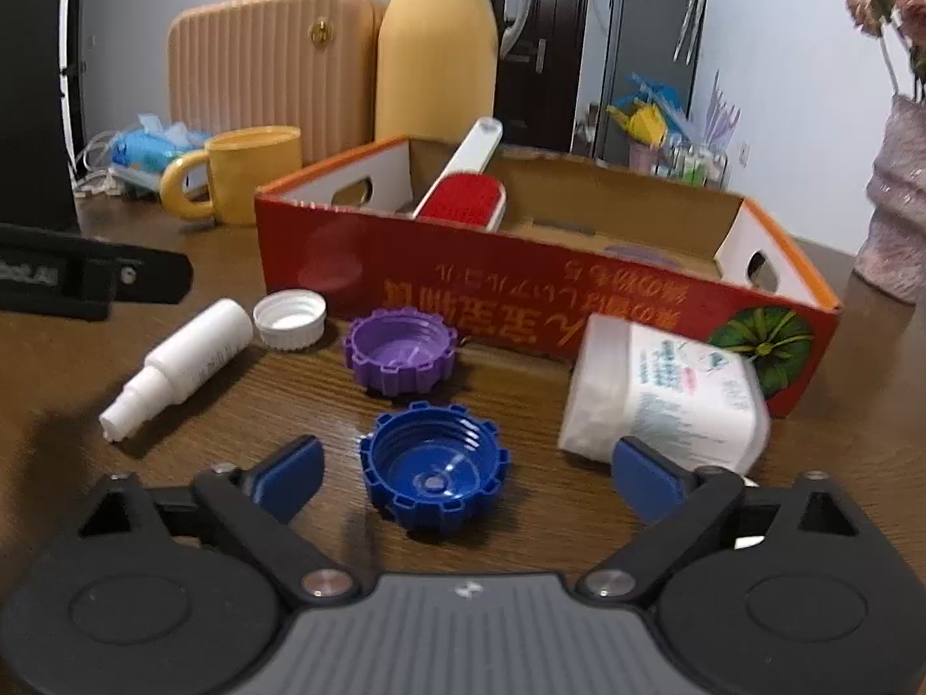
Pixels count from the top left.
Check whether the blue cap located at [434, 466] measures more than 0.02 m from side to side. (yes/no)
yes
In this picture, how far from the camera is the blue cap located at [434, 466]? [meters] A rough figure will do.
0.18 m
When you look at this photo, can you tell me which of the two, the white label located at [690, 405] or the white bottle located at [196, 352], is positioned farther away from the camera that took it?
the white bottle
